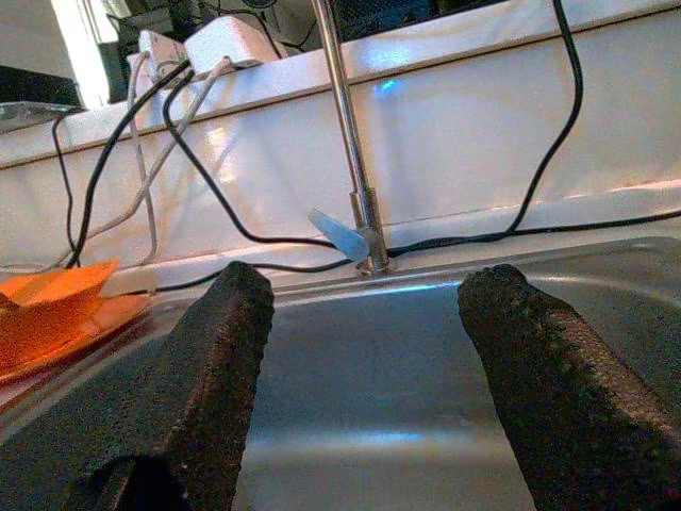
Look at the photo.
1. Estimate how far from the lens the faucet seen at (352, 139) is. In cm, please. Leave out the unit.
41.1
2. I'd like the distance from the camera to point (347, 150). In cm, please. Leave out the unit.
41.6
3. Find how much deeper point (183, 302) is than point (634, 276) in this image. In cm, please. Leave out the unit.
15.9
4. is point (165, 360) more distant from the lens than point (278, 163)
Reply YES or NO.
NO.
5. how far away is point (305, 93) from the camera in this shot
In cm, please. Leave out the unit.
45.8
